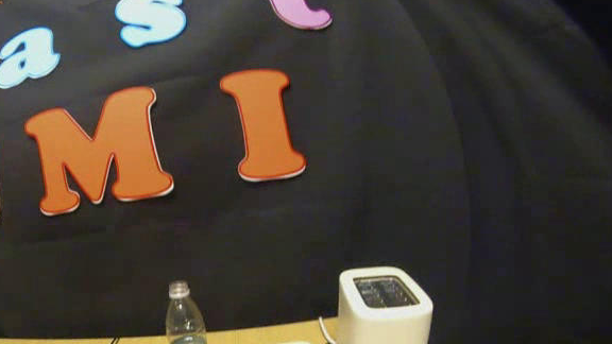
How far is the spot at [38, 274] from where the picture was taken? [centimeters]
60.3 centimeters
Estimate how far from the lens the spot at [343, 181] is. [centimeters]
74.2 centimeters
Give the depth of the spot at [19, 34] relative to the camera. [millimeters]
602 millimeters
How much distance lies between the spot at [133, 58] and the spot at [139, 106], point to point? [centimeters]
13.2 centimeters
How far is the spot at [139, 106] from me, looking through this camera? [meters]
0.661 meters
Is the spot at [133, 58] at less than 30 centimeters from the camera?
no
